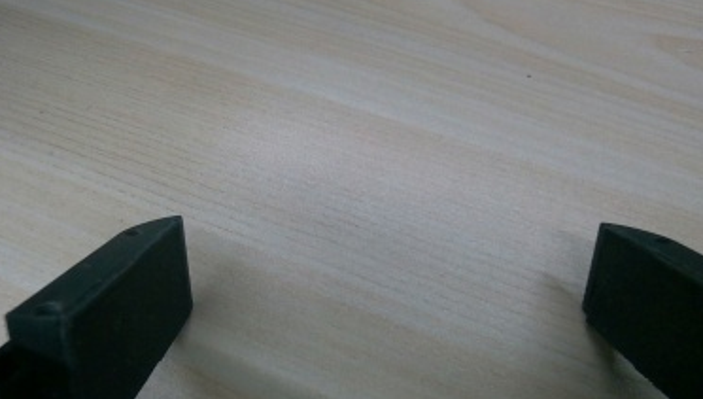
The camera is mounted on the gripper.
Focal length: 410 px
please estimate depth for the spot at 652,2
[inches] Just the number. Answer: 8.9
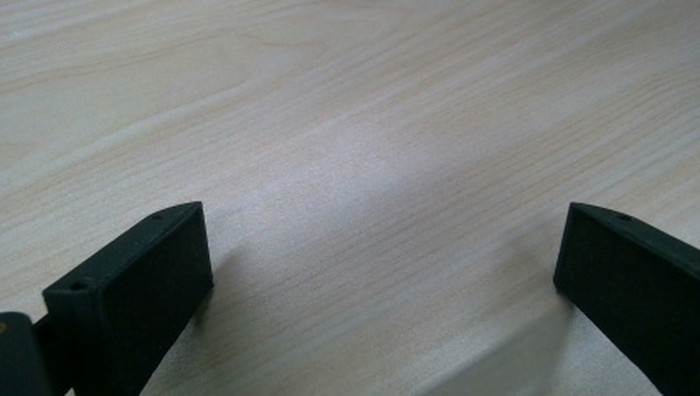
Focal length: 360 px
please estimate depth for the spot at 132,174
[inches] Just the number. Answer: 5.0
